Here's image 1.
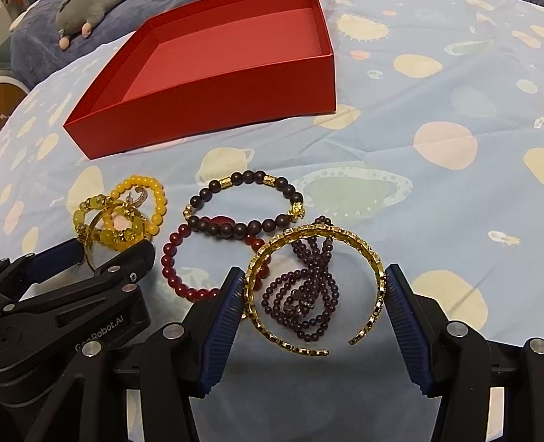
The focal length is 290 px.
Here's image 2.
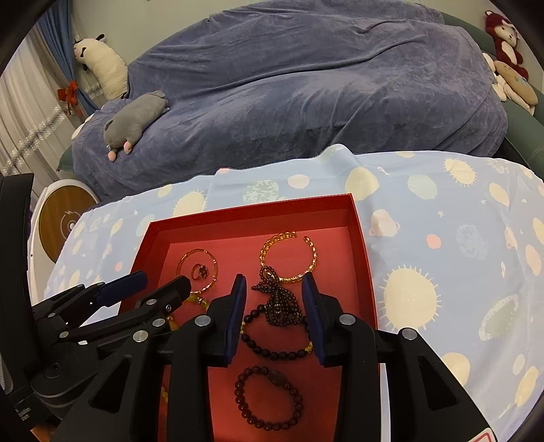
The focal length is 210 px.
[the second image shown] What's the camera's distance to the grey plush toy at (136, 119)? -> approx. 759 mm
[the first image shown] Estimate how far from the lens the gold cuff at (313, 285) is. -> approx. 144 mm
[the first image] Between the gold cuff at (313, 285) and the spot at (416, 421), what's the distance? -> approx. 87 mm
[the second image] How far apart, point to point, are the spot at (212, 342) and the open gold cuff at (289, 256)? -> approx. 154 mm
